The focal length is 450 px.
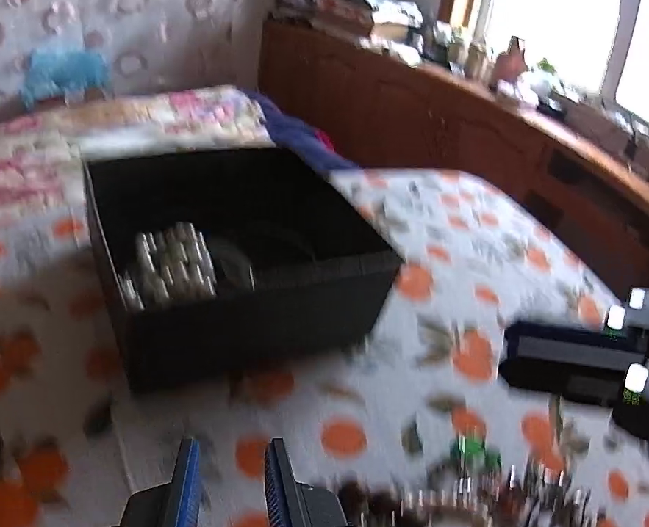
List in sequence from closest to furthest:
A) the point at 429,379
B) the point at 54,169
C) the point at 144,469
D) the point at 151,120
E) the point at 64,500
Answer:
the point at 64,500, the point at 144,469, the point at 429,379, the point at 54,169, the point at 151,120

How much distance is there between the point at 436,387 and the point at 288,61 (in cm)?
208.6

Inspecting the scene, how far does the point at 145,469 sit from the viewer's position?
5.99 inches

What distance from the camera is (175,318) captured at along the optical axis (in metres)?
0.156

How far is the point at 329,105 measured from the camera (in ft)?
6.221

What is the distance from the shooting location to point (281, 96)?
212.8cm

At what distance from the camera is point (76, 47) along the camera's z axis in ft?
5.265

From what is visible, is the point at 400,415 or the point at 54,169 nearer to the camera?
the point at 400,415

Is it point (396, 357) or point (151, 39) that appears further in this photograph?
point (151, 39)

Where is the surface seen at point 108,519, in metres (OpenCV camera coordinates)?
(-0.076, 0.092, 0.131)

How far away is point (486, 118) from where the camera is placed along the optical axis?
4.422 ft

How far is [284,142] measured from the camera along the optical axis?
124.3 centimetres

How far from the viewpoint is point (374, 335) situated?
24.8 centimetres

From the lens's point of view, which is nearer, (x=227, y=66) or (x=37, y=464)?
(x=37, y=464)

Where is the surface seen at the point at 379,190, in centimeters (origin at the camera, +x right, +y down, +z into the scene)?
(4.9, -6.5, 39.4)

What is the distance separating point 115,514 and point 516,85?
158.2 centimetres

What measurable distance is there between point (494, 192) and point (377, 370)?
32.9 centimetres

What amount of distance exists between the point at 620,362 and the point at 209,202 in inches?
9.14

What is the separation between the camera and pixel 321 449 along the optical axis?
0.181m

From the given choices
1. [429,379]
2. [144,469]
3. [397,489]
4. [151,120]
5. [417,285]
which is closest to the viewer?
[144,469]

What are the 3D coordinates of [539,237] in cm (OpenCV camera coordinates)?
(21.8, -3.3, 42.2)

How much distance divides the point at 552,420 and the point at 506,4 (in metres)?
2.055

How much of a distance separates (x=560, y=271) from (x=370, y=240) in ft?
0.824
